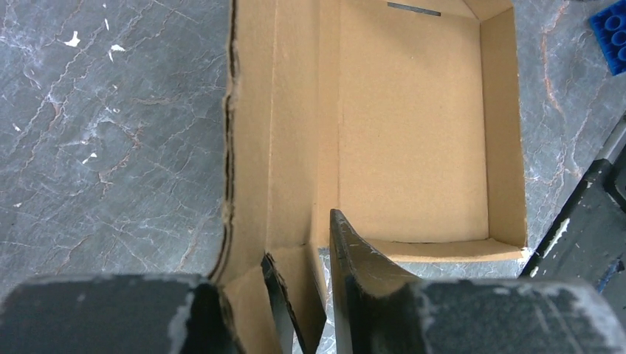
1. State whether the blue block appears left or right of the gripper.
Right
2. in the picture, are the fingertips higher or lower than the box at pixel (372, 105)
Lower
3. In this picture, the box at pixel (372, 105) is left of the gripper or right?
Right
